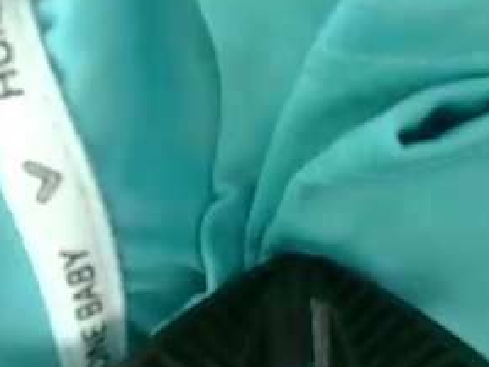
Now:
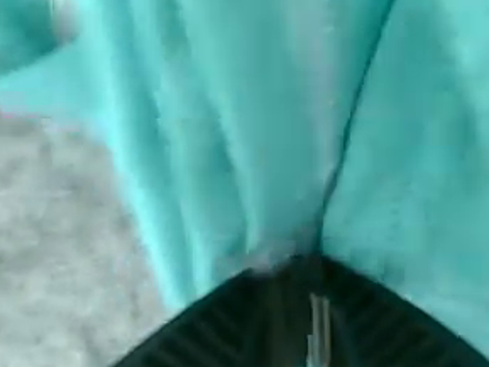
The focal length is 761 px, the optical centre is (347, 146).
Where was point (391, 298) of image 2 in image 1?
on the gripper
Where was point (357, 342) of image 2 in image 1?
on the gripper
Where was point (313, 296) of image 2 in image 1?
on the gripper
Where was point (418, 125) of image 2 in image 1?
out of view
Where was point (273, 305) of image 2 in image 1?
on the gripper
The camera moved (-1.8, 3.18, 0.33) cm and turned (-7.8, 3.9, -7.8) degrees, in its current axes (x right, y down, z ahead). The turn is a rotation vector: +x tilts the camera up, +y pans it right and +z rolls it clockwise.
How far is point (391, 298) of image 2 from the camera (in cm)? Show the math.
Same point in image 1: it moves with the camera, so can't triangulate
Estimated depth ~ 11.5 cm
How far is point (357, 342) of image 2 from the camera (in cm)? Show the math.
Same point in image 1: it moves with the camera, so can't triangulate
Estimated depth ~ 10.7 cm
